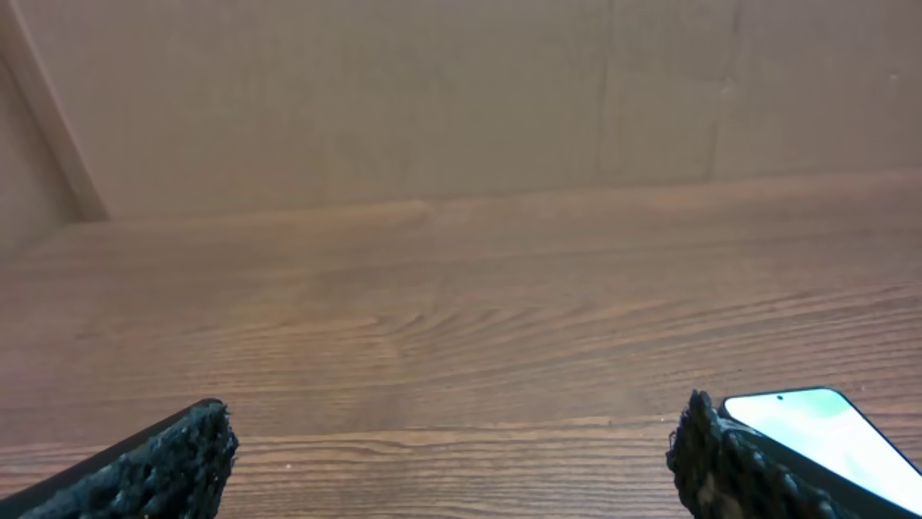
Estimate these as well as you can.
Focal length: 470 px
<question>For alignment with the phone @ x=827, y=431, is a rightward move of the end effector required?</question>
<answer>yes</answer>
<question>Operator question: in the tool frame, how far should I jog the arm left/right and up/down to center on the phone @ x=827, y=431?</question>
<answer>Right: 8.2 inches and down: 5.1 inches.</answer>
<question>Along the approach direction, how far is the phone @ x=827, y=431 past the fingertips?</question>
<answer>Approximately 4.8 inches.</answer>
